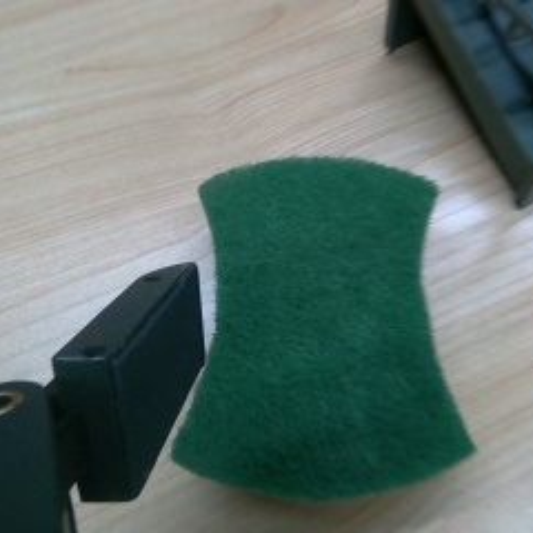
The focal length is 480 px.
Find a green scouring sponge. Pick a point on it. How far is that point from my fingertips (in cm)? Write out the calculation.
Where the fingertips would meet: at (367, 298), depth ≈ 11.4 cm
Green scouring sponge: at (325, 418), depth ≈ 12.3 cm
Forward = object depth − fingertip depth = 12.3 − 11.4 = 0.9 cm
Right of the fingertips ≈ -1.0 cm
Down from the fingertips ≈ 3.1 cm
Distance = √(forward² + right² + down²) = √(0.9² + (-1.0)² + 3.1²) = 3.4 cm
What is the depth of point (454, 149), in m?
0.190
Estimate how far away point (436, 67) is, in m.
0.207
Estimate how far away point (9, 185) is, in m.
0.181
